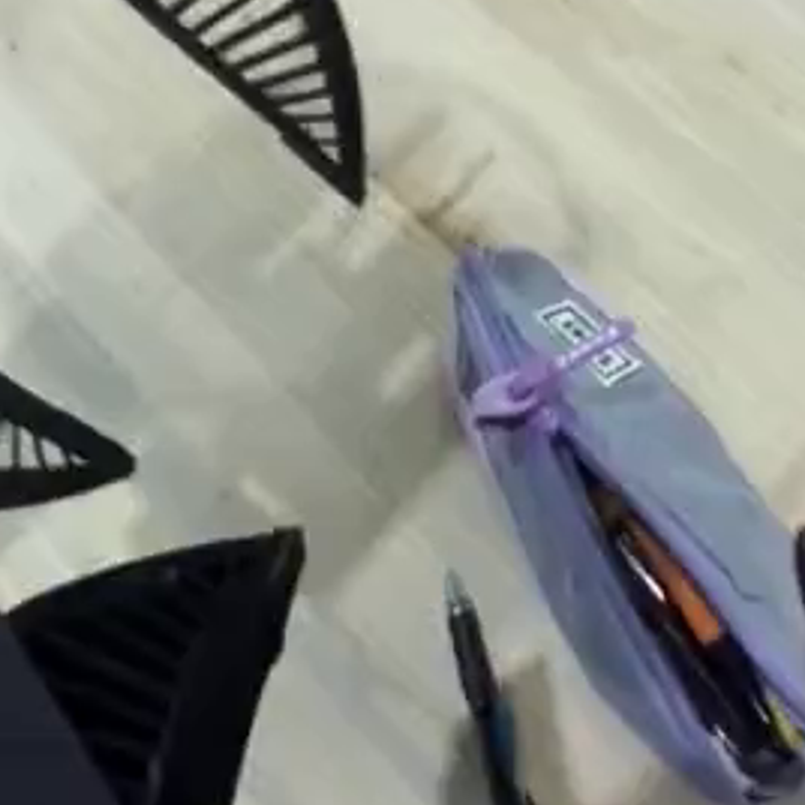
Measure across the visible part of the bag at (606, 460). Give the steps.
Real size ≈ 21.9 cm
Edges: (486, 249), (794, 789)
Size in pixels = √((794 − 486)² + (789 − 249)²) = 622 px
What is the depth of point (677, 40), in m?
0.48
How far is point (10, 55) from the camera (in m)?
0.52
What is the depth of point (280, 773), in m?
0.43
